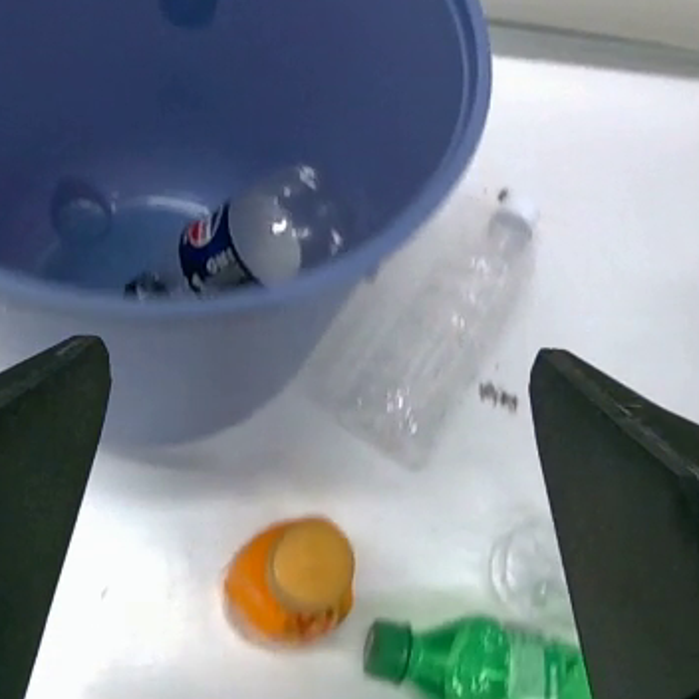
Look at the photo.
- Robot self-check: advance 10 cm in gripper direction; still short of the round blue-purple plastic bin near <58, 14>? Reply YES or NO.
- YES
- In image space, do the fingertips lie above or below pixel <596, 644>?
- Above
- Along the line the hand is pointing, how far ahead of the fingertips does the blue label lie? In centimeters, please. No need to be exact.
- 19 cm
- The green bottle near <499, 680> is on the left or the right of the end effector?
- Right
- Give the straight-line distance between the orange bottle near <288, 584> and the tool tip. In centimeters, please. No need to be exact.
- 23 cm
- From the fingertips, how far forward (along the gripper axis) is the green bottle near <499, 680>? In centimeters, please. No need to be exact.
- 1 cm
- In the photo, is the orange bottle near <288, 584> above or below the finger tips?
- Below
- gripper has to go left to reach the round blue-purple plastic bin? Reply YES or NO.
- YES
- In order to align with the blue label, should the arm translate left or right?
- Left
